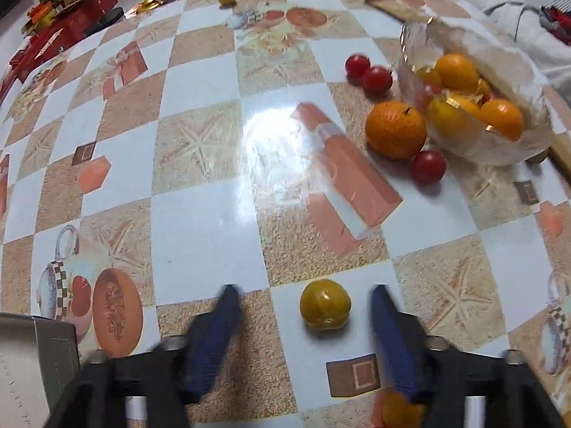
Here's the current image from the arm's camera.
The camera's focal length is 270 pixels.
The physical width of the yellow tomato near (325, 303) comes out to 2 centimetres.
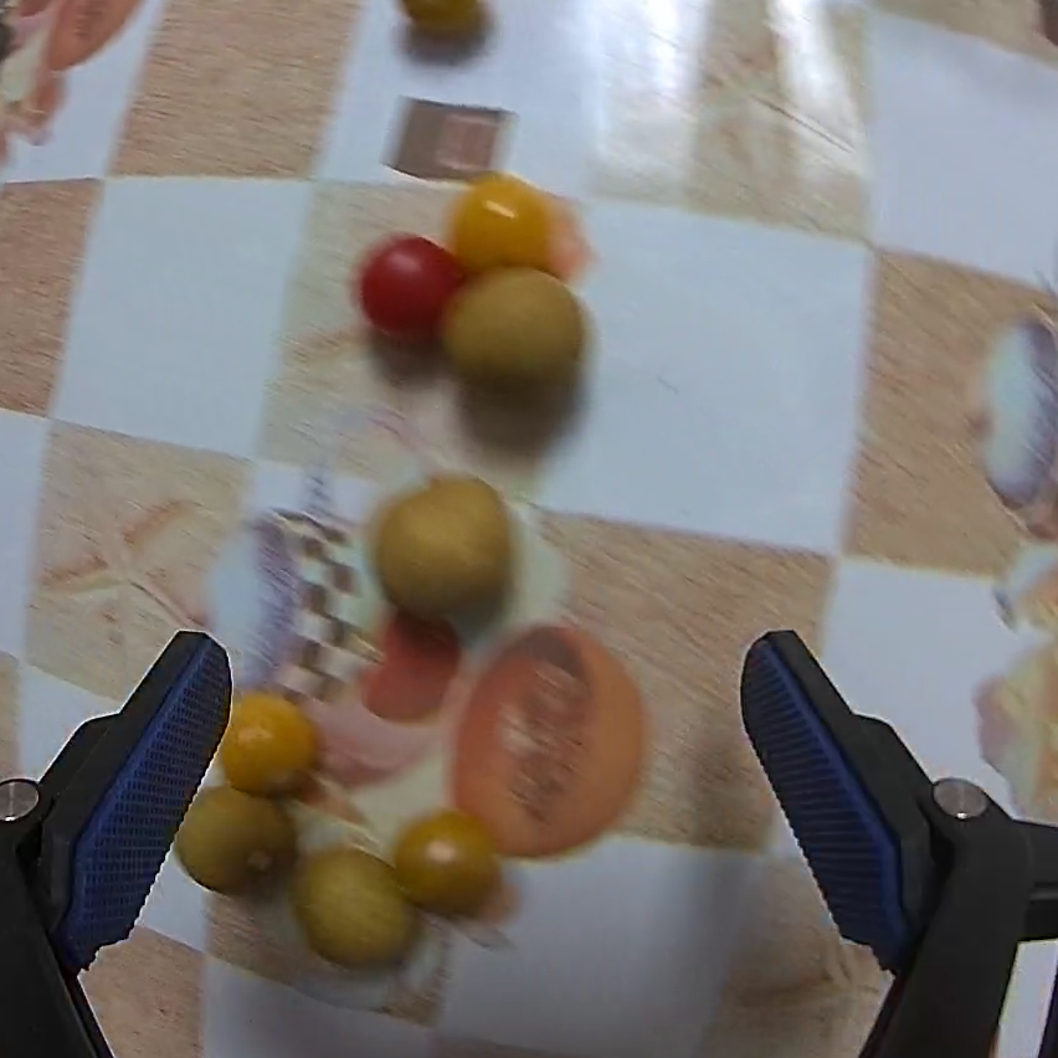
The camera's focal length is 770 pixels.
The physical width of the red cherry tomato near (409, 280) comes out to 2 centimetres.
